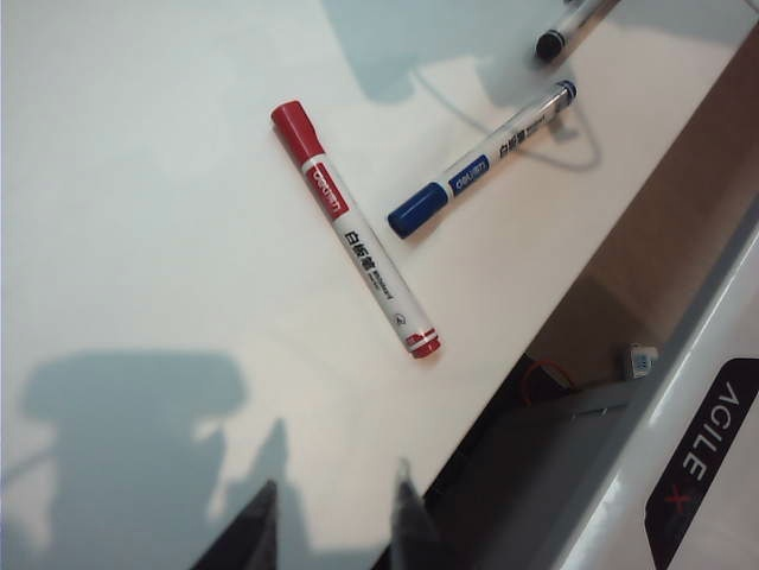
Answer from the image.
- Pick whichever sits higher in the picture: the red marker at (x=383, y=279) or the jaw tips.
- the red marker at (x=383, y=279)
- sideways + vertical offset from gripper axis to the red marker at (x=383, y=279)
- 0.5 cm right, 4.5 cm down
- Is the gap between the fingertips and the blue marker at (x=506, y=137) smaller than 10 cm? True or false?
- false
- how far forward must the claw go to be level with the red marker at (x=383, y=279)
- ~16.6 cm
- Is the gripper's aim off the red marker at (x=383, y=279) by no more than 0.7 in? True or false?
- false
